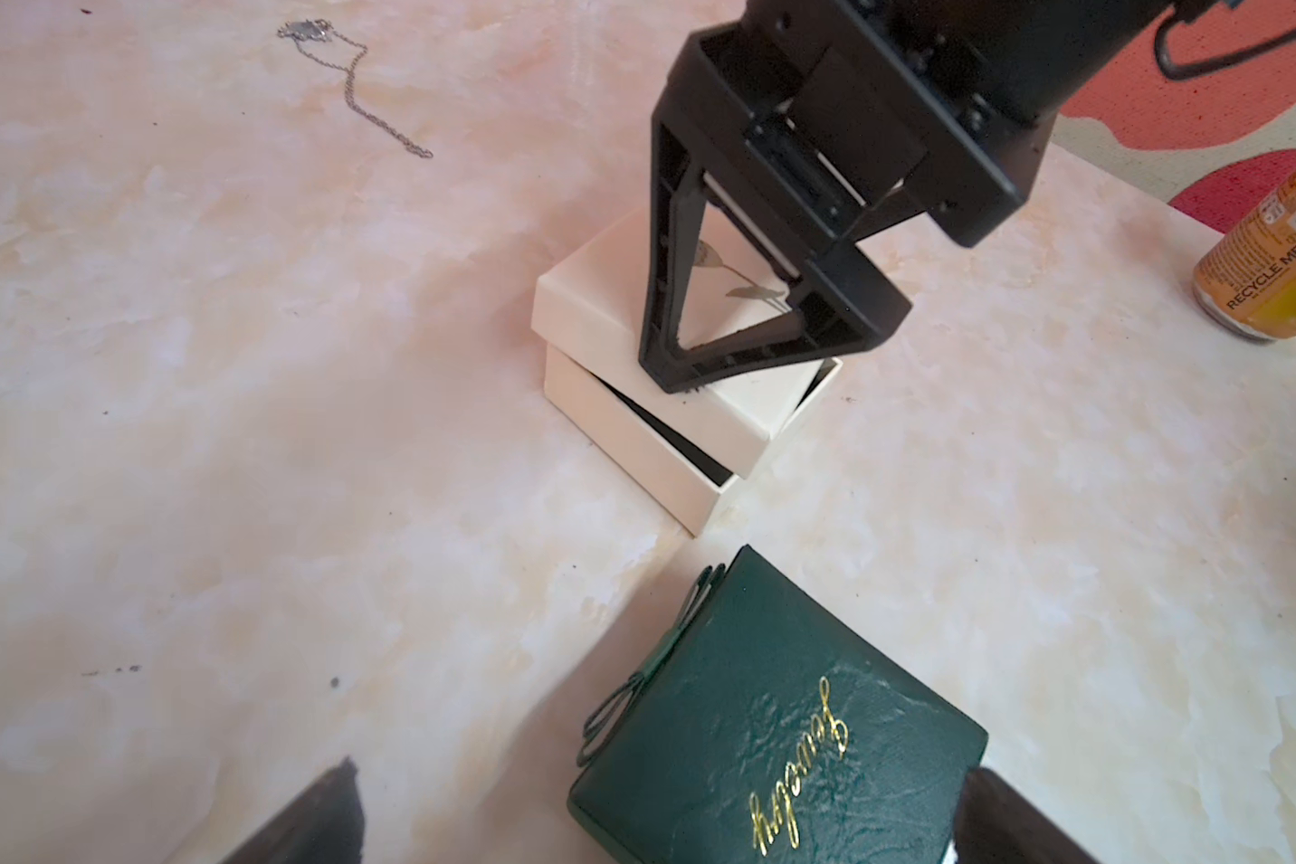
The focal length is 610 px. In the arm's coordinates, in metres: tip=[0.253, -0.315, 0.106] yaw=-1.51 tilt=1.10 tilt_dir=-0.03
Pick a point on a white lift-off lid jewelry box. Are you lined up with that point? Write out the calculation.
White lift-off lid jewelry box: at (688, 442)
Where the gripper would land if it went straight down: (618, 832)
Error right in the picture ≈ 0.020 m
Error up in the picture ≈ 0.110 m
Picture right, in the arm's axes = (cos(yaw), sin(yaw)) = (cos(-1.51), sin(-1.51)) = (0.061, -0.998)
Picture up, in the arm's axes = (-sin(yaw), cos(yaw)) = (0.998, 0.061)
Move = error right · picture right + error up · picture up = 0.020 · (0.061, -0.998) + 0.110 · (0.998, 0.061) = (0.111, -0.013) m
New position = tip + move = (0.253, -0.315) + (0.111, -0.013) = (0.364, -0.328) m
Length of the move = √(0.111² + (-0.013)²) = 0.112 m
Lined up (within 0.02 m)? 0.112 ≥ 0.02, so no
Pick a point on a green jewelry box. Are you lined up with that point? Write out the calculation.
Green jewelry box: at (773, 759)
Where the gripper would land if it went straight down: (618, 832)
Error right in the picture ≈ 0.040 m
Error up in the picture ≈ 0.016 m
Picture right, in the arm's axes = (cos(yaw), sin(yaw)) = (cos(-1.51), sin(-1.51)) = (0.061, -0.998)
Picture up, in the arm's axes = (-sin(yaw), cos(yaw)) = (0.998, 0.061)
Move = error right · picture right + error up · picture up = 0.040 · (0.061, -0.998) + 0.016 · (0.998, 0.061) = (0.018, -0.039) m
New position = tip + move = (0.253, -0.315) + (0.018, -0.039) = (0.271, -0.354) m
Length of the move = √(0.018² + (-0.039)²) = 0.043 m
Lined up (within 0.02 m)? 0.043 ≥ 0.02, so no
